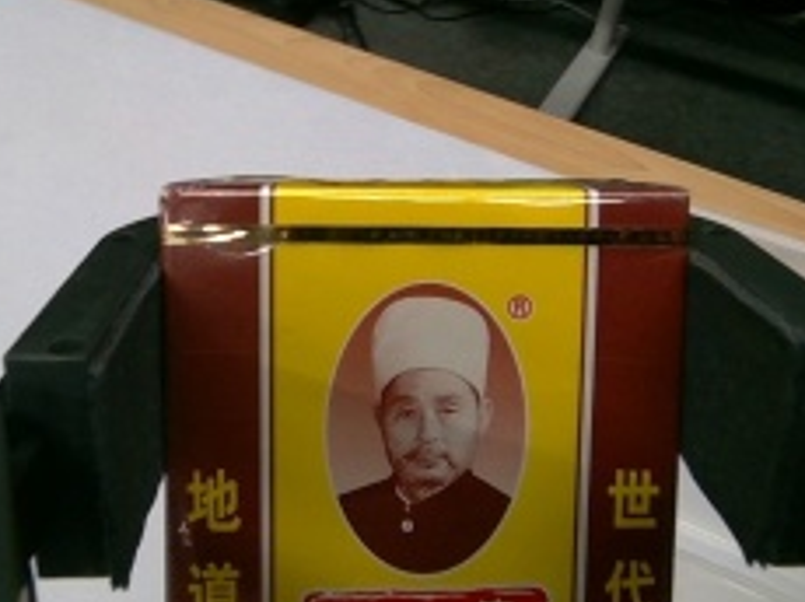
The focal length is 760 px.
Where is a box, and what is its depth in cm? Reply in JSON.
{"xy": [425, 327], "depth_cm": 7.3}
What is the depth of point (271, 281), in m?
0.073
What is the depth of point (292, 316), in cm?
7.3
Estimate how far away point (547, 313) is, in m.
0.073
